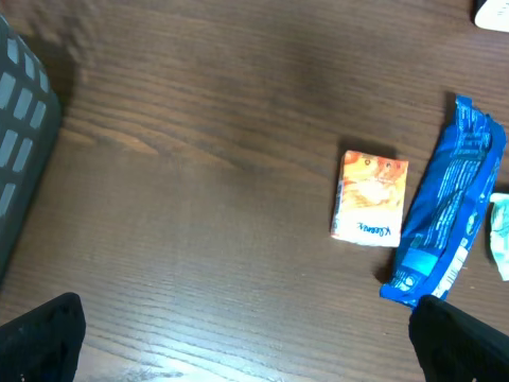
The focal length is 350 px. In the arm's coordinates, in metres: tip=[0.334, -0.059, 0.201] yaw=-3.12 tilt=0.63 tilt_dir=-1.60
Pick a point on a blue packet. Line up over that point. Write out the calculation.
Blue packet: at (449, 207)
Where the gripper would land: (236, 270)
Offset right in the image ≈ 0.176 m
Offset up in the image ≈ 0.054 m
Image right, in the arm's axes = (cos(yaw), sin(yaw)) = (cos(-3.12), sin(-3.12)) = (-1.000, -0.022)
Image up, in the arm's axes = (-sin(yaw), cos(yaw)) = (0.022, -1.000)
Move = offset right × image right + offset up × image up = 0.176 × (-1.000, -0.022) + 0.054 × (0.022, -1.000) = (-0.175, -0.058) m
Target = tip + move = (0.334, -0.059) + (-0.175, -0.058) = (0.159, -0.117) m
Distance to move = √((-0.175)² + (-0.058)²) = 0.184 m
Lined up already (within 0.02 m)? 0.184 ≥ 0.02, so no
